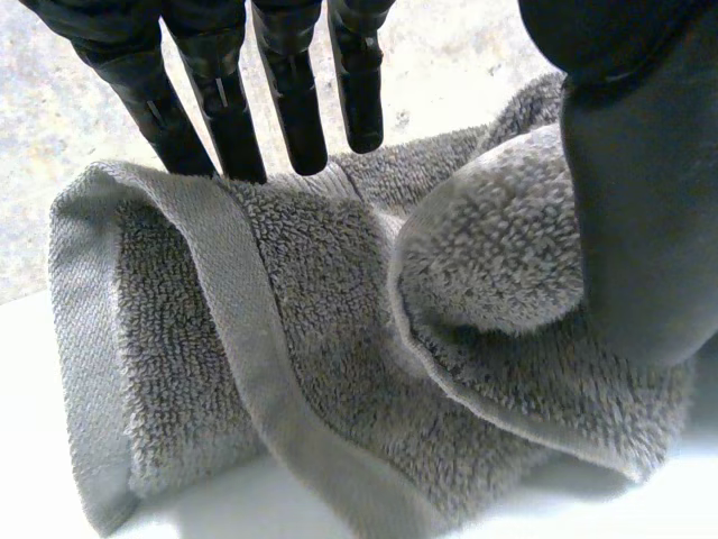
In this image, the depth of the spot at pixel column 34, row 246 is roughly 0.574 meters.
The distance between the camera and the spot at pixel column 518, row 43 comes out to 0.800 meters.
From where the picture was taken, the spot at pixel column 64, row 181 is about 0.570 meters away.
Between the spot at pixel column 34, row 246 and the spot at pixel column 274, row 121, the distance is 0.366 meters.
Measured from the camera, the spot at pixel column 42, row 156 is 0.554 meters away.
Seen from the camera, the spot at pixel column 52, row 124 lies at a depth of 0.549 meters.
